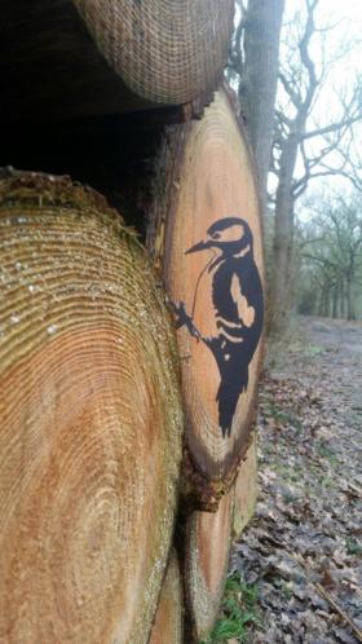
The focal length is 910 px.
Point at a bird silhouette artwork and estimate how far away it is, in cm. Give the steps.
Pixel: (228, 311)
Endpoints: (228, 217), (228, 435)
Size in the image = 435 − 217 = 218 px
Actual size ≈ 22.0 cm
Distance = focal length × actual size ÷ size in the image = 910 × 22.0 ÷ 218 = 91.8 cm
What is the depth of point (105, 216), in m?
0.636
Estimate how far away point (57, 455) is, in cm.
59.8
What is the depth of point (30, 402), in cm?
57.4
